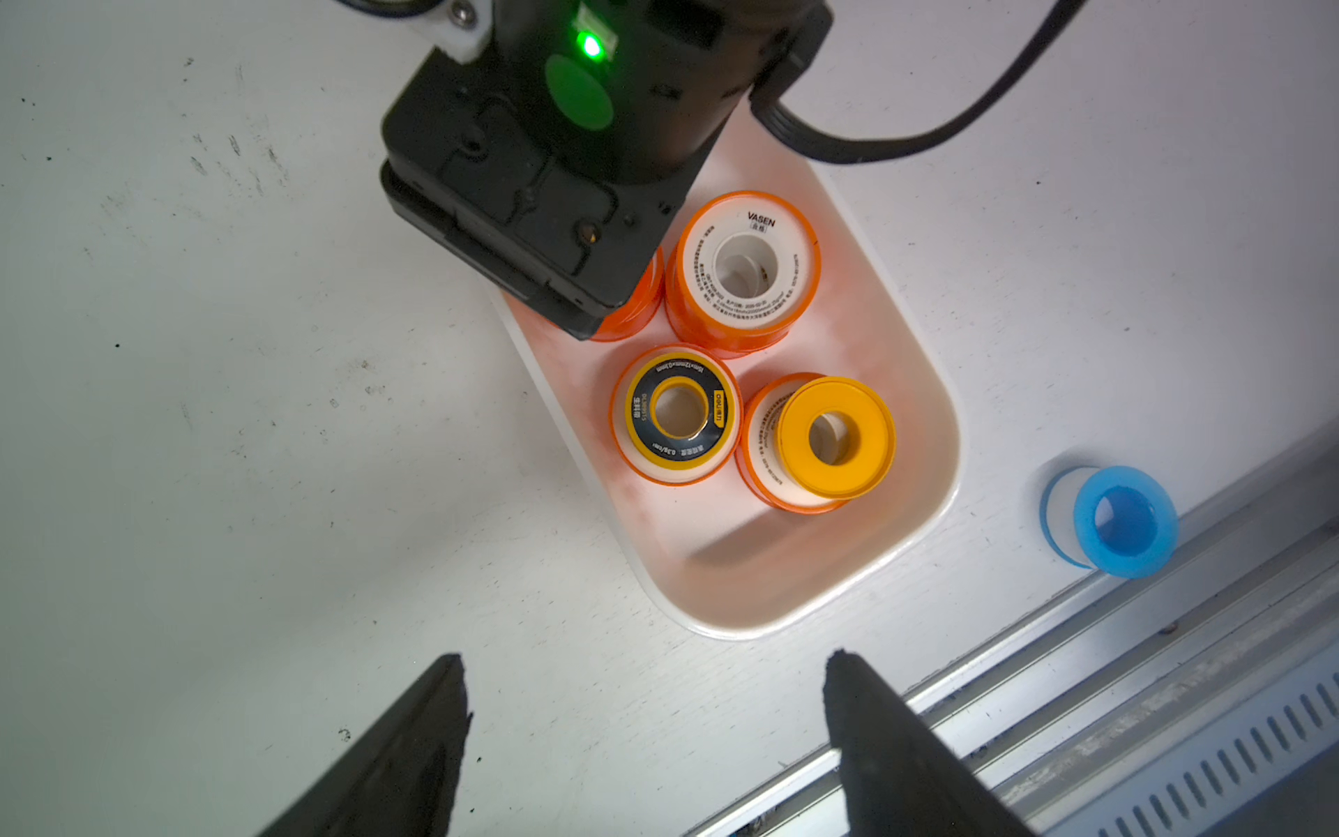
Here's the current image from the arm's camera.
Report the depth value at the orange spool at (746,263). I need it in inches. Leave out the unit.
9.7
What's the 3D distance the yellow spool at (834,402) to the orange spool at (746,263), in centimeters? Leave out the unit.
8.1
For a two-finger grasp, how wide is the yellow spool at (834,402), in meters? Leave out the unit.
0.056
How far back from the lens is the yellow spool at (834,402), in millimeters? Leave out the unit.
231
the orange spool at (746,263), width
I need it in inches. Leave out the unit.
2.7
